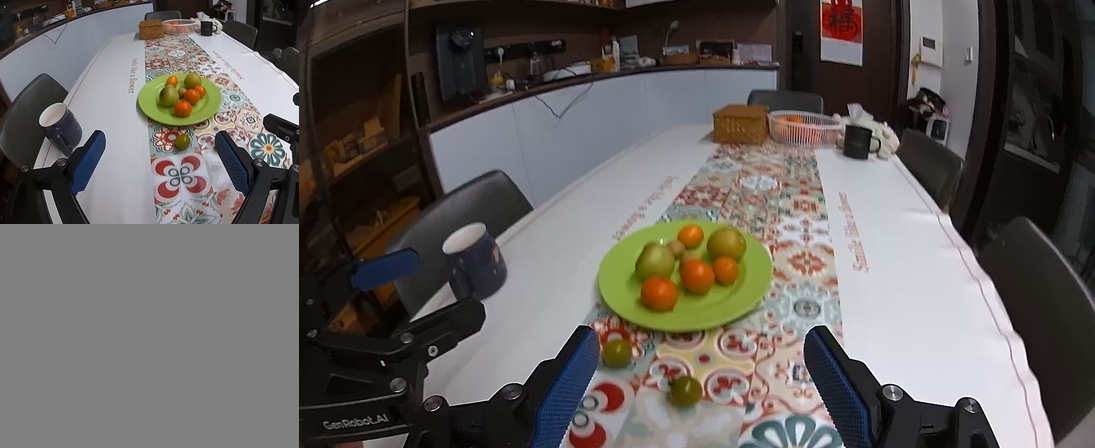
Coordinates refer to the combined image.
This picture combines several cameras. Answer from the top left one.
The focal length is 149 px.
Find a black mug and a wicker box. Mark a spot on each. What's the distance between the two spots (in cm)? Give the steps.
Black mug: at (206, 28), depth ~ 87.8 cm
Wicker box: at (151, 29), depth ~ 87.7 cm
Offset in the image plane ~ 35.9 cm
Depth offset = 87.8 - 87.7 = 0.1 cm
Distance = sqrt(offset in the image plane**2 + depth offset**2) = sqrt(35.9**2 + 0.1**2) = 35.9 cm
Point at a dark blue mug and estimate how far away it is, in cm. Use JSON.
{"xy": [61, 126], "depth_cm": 24.4}
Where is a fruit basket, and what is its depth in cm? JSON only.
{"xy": [180, 26], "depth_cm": 91.0}
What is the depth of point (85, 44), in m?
1.555
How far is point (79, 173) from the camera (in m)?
0.067
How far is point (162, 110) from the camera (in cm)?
35.8
